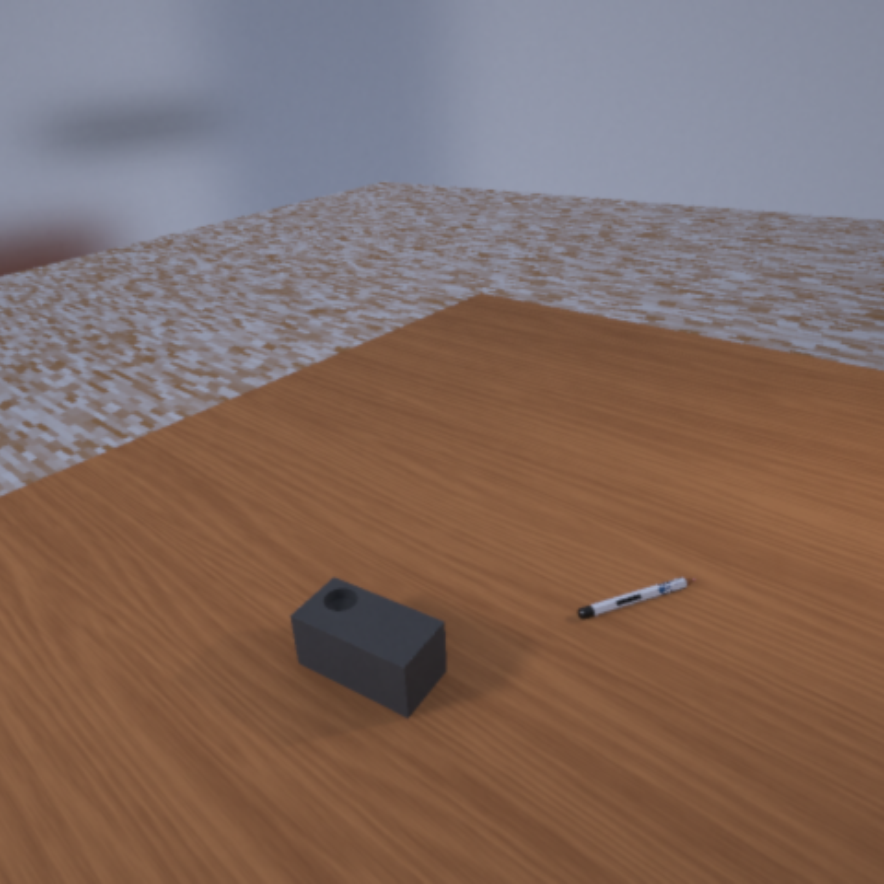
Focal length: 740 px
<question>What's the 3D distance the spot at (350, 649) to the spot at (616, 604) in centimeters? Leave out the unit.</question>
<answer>21</answer>
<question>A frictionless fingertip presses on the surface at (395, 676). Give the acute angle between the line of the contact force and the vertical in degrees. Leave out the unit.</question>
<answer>90</answer>
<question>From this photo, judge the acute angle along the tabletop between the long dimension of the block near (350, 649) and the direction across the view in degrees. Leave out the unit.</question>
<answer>31</answer>
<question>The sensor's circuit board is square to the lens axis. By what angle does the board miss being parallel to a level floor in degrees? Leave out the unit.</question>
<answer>62</answer>
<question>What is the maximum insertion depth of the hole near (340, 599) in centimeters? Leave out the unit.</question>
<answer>1</answer>
